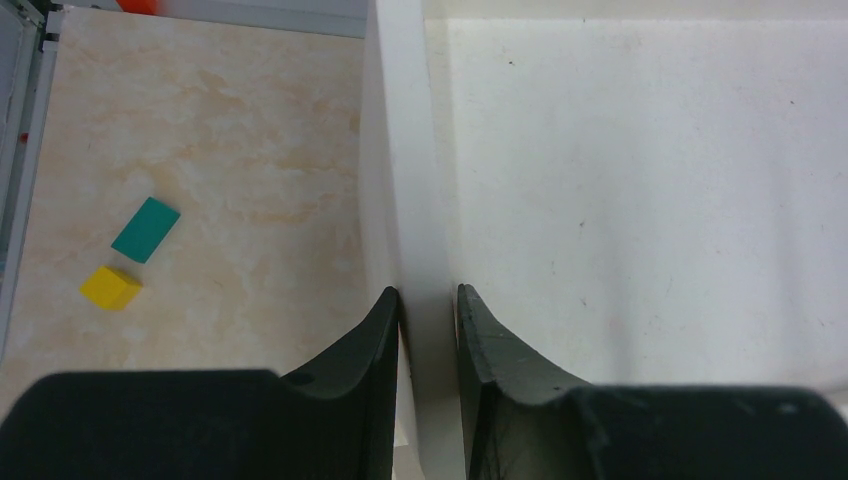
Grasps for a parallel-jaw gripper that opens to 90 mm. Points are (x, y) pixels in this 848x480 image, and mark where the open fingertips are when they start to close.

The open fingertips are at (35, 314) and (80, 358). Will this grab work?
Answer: No

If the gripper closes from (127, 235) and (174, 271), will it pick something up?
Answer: No

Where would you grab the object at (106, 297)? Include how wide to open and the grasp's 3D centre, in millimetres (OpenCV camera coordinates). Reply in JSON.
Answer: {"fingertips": [[85, 323], [148, 256]], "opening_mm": 67, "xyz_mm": [-252, 39, 344]}

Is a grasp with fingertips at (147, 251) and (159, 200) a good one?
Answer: No

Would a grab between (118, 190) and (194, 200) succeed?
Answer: No

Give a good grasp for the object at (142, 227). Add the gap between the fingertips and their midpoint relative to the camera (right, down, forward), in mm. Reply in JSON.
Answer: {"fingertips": [[123, 217], [174, 245]], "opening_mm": 48, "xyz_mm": [-236, -7, 358]}

